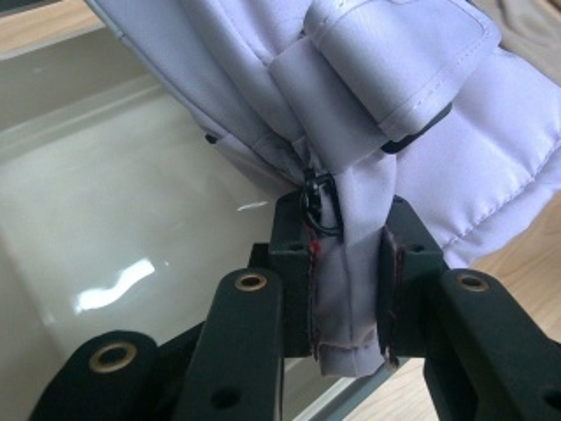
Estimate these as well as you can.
From the camera, the spot at [81, 283] is more distant than the spot at [347, 200] by 15 centimetres.
From the camera, the spot at [14, 113] is more distant than the spot at [349, 41] by 19 centimetres.
From the camera, the spot at [109, 283] is more distant than the spot at [377, 146] by 15 centimetres.
The range from the camera to the spot at [351, 111] is 8 centimetres.
The straight-line distance between the spot at [81, 283] and the spot at [349, 41] is 22 centimetres.
